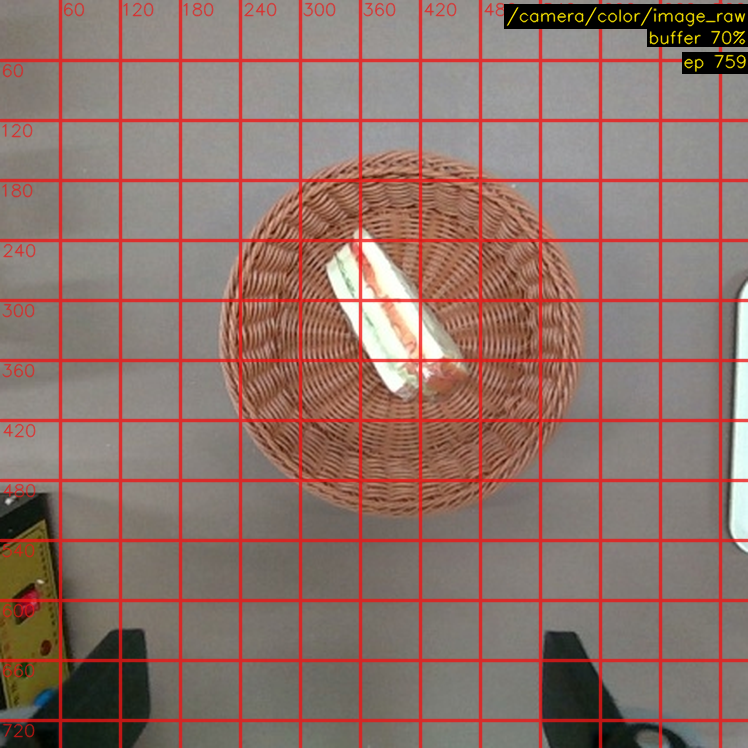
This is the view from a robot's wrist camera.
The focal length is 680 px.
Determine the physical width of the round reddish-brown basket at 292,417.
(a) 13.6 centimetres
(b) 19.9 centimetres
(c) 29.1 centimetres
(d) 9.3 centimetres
(c)
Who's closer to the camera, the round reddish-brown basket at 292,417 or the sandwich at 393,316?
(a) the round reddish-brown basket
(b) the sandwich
(b)
